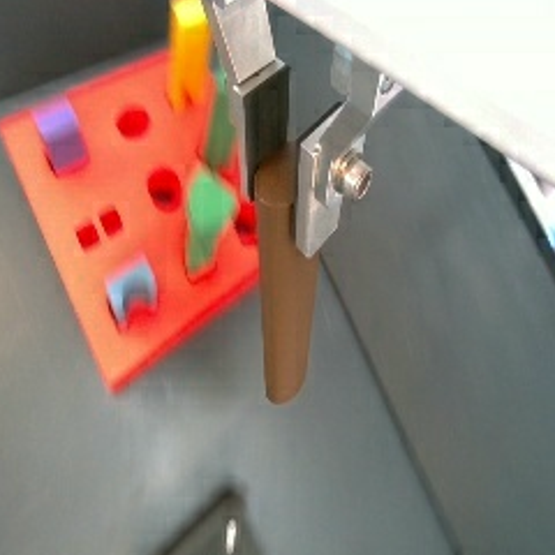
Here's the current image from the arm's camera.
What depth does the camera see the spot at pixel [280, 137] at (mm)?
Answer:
146
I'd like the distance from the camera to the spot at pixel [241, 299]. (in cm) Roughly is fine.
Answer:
44
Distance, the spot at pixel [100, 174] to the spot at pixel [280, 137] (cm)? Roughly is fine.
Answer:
30
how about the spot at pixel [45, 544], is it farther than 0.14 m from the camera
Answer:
yes
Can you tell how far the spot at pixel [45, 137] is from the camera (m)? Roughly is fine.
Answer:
0.32
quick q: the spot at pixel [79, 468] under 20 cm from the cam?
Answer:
no
